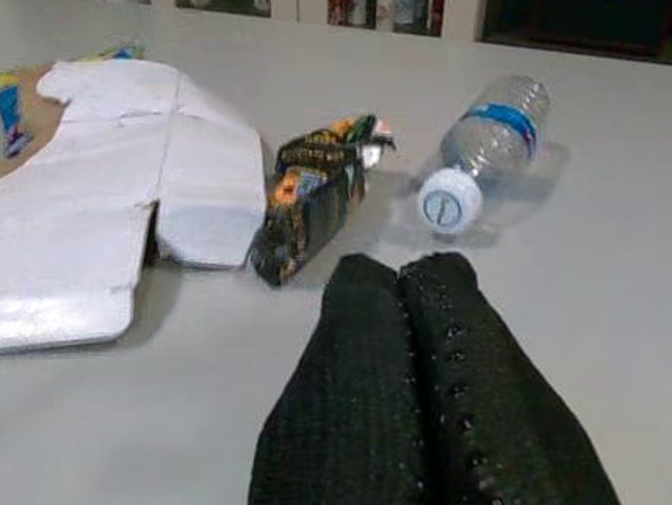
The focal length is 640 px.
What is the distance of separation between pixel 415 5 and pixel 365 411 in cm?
126.3

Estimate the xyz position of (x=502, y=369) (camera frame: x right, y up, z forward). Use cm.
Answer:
(1.8, -1.2, 6.7)

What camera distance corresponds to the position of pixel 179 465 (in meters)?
0.19

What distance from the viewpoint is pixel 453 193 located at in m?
0.29

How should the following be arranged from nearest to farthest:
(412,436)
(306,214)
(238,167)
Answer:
(412,436) → (306,214) → (238,167)

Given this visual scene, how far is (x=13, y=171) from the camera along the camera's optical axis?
31.2 centimetres

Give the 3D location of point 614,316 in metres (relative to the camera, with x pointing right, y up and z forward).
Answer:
(0.115, -0.026, 0.258)

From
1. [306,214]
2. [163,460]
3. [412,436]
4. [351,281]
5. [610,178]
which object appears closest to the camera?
[412,436]

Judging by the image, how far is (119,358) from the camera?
0.734ft

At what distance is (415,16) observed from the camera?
4.013 ft

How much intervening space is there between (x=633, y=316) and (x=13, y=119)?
1.147ft

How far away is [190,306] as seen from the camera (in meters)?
0.25

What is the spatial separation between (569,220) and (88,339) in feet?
0.78

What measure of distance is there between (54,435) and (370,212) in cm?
18.2

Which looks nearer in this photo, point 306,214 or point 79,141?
point 306,214

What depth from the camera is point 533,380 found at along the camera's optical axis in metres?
0.07

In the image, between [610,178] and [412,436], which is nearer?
[412,436]

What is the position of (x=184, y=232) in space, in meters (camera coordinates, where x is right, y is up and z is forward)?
(-0.064, 0.008, 0.268)

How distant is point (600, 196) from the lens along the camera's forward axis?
0.35m

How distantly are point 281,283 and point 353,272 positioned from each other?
178 millimetres

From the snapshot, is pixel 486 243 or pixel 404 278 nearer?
pixel 404 278

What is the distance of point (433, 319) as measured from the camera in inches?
3.00

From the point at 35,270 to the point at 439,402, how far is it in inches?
8.69
